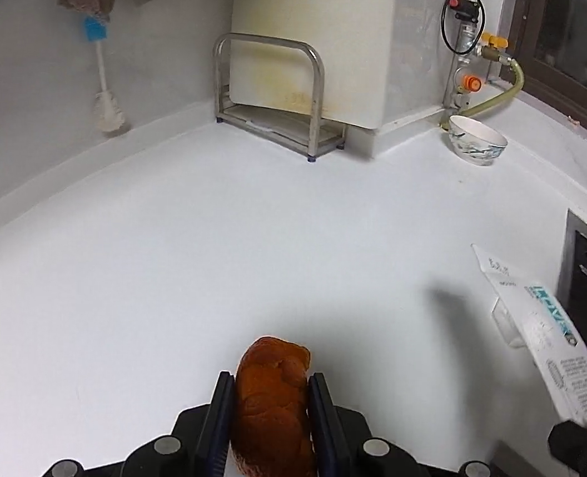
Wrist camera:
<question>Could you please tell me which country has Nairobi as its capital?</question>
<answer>Kenya.</answer>
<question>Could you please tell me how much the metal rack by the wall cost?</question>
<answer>I'm sorry, but I can't tell the rack's price from the photo.</answer>
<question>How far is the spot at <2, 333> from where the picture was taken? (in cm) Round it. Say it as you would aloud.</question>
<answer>twenty-three centimetres</answer>
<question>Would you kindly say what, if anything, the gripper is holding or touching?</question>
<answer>The gripper appears to be holding a lumpy, orange-brown object between its black fingers.</answer>
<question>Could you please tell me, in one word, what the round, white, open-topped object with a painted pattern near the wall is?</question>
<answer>Bowl.</answer>
